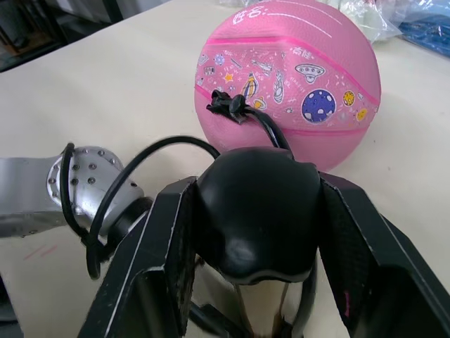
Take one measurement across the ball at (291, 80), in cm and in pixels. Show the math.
Real span ≈ 16.8 cm
Edge pixels: (197, 62), (380, 97)
Span in pixels = √((380 − 197)² + (97 − 62)²) = 186 px
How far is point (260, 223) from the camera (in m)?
0.074
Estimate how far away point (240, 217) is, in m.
0.075
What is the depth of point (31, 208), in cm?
20.1
